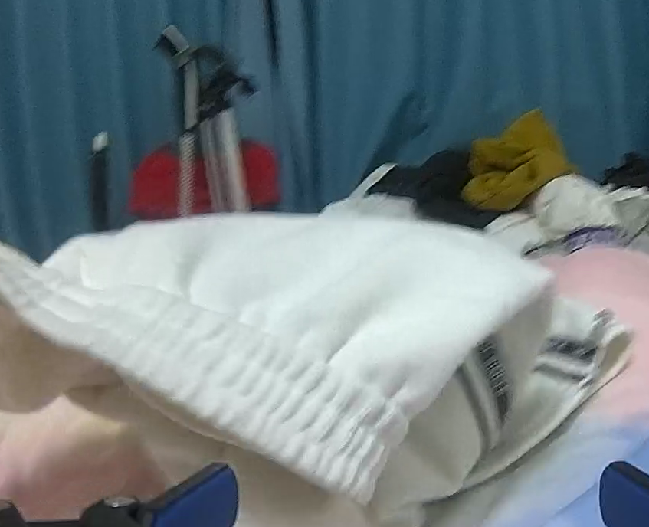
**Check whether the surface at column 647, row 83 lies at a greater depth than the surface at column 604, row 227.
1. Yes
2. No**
1. Yes

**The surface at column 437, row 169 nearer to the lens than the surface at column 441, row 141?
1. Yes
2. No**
1. Yes

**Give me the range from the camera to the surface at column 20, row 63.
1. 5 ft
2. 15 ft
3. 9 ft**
1. 5 ft

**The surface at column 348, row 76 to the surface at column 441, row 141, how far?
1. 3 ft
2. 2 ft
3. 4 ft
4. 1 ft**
4. 1 ft

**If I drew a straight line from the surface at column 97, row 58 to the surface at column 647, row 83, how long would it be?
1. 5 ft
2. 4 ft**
1. 5 ft

